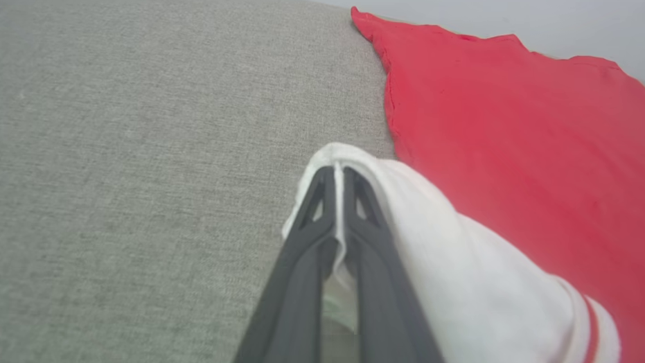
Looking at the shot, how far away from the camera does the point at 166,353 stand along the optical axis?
129 mm

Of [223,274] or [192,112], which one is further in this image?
[192,112]

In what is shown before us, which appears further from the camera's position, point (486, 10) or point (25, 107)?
point (486, 10)

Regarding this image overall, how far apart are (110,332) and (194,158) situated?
85 millimetres

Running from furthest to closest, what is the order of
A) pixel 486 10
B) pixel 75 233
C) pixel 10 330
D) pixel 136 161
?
pixel 486 10
pixel 136 161
pixel 75 233
pixel 10 330

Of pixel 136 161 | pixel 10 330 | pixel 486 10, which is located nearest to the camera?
pixel 10 330

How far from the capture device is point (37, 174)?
0.543 feet

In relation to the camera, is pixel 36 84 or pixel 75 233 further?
pixel 36 84

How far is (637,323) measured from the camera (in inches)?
6.54

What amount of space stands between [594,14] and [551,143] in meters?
0.448

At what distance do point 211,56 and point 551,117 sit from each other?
0.284 metres

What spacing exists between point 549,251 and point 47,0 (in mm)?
414

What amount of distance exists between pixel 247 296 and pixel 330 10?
322 mm

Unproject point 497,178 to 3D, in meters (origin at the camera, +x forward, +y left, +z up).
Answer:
(0.217, -0.116, 0.002)

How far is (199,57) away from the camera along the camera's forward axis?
0.243m

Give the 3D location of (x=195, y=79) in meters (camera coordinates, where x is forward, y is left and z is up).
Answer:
(0.225, 0.083, 0.068)

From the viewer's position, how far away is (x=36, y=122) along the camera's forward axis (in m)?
0.185

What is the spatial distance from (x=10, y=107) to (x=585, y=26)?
739 millimetres

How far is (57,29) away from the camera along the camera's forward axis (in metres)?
0.247

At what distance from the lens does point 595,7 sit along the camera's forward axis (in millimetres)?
493

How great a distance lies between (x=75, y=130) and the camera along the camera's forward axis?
7.28 inches

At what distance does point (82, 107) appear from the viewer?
196 mm

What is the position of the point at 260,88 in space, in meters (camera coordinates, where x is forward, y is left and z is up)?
(0.229, 0.042, 0.063)
